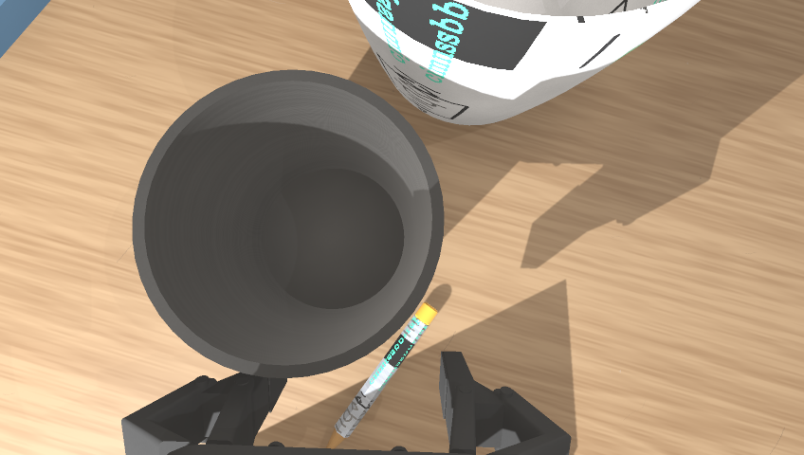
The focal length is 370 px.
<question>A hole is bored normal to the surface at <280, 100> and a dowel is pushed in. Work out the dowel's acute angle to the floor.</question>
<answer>approximately 2 degrees</answer>
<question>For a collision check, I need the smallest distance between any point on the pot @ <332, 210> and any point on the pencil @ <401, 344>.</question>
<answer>approximately 1.8 centimetres</answer>
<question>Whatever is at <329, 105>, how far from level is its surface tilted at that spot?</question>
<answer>approximately 87 degrees</answer>
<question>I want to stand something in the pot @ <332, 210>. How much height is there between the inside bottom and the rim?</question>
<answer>approximately 9.0 centimetres</answer>
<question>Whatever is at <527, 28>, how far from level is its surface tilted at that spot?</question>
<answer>approximately 87 degrees</answer>
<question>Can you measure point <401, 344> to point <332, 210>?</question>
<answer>approximately 8.5 centimetres</answer>
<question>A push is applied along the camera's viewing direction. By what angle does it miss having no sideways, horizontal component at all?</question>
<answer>approximately 6 degrees</answer>
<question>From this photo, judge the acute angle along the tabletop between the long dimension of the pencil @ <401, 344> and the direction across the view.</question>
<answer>approximately 53 degrees</answer>
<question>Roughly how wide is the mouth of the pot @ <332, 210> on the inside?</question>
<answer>approximately 9.7 centimetres</answer>
